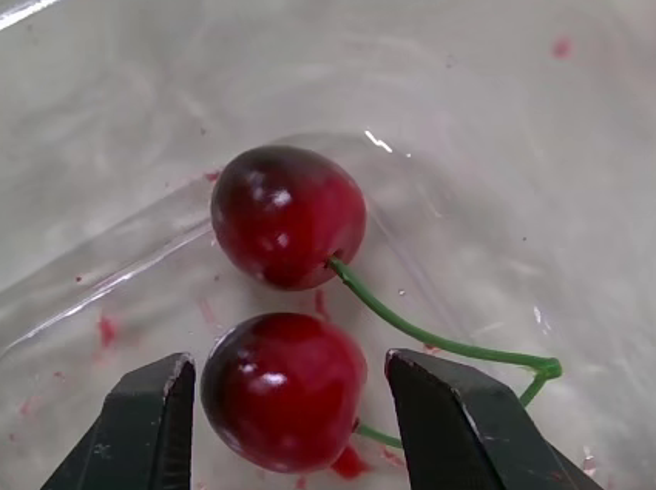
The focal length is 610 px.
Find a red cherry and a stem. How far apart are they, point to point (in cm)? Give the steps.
Red cherry: at (287, 210), depth ~ 10.8 cm
Stem: at (548, 369), depth ~ 12.8 cm
Offset across the image ~ 6.4 cm
Depth offset = 12.8 - 10.8 = 2.0 cm
Straight-line distance = sqrt(offset across the image**2 + depth offset**2) = sqrt(6.4**2 + 2.0**2) = 6.7 cm
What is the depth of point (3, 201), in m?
0.131
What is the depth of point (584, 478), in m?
0.065
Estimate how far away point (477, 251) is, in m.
0.131
